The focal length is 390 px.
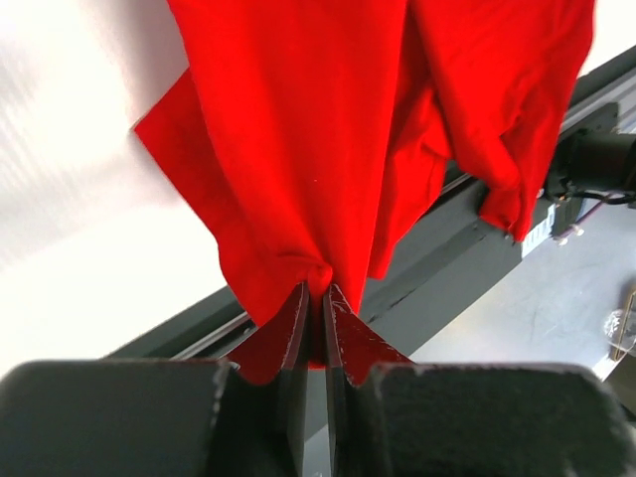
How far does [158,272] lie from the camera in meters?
0.223

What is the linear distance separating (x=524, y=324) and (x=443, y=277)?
8.37 inches

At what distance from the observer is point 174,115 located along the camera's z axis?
0.648ft

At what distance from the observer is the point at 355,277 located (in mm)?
152

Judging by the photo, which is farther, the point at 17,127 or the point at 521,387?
the point at 17,127

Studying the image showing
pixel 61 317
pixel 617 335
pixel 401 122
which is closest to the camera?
pixel 61 317

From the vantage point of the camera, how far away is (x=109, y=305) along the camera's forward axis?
21.3cm

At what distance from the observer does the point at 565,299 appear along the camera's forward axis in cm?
56.5

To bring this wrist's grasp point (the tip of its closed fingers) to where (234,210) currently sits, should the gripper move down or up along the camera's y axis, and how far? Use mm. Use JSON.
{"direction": "up", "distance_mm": 36}

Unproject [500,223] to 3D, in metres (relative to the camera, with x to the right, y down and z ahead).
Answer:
(0.181, -0.022, 0.390)

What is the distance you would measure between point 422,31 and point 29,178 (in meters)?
0.246

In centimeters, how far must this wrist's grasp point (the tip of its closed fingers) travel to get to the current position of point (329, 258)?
1.3

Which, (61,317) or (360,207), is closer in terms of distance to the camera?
(360,207)

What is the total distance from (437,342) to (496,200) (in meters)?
0.155

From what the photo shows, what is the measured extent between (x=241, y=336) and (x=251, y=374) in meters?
0.213

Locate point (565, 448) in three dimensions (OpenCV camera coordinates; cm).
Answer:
(1.8, 1.5, 2.9)

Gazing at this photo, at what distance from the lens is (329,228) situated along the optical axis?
15.4 centimetres

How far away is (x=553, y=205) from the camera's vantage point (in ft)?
1.492

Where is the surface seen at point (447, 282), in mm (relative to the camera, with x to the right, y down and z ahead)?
(125, 37, 382)

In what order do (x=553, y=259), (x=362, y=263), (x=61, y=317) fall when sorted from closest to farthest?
1. (x=362, y=263)
2. (x=61, y=317)
3. (x=553, y=259)

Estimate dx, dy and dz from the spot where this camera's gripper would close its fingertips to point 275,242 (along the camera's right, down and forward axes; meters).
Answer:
(-0.016, -0.018, 0.002)

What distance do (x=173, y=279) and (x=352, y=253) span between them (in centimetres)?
12.6

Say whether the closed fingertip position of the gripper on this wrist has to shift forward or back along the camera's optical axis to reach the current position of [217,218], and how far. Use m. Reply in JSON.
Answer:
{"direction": "forward", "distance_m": 0.060}

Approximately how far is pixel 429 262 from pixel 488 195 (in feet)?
0.308

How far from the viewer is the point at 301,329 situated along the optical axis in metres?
0.099

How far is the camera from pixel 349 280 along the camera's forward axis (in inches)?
5.90
